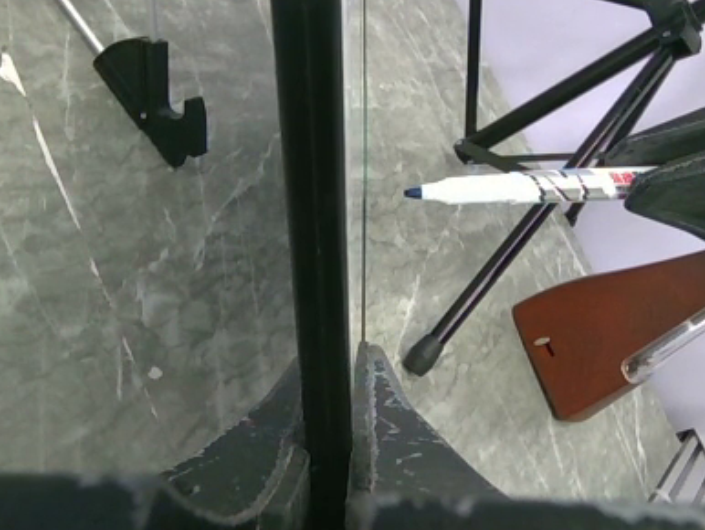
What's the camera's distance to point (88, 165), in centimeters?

~36.0cm.

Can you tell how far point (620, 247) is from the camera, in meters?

~0.807m.

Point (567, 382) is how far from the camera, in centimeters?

~57.9cm.

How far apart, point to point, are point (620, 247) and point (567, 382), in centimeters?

~28.7cm.

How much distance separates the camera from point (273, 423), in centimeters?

~9.9cm.

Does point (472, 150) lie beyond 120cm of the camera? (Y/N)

N.

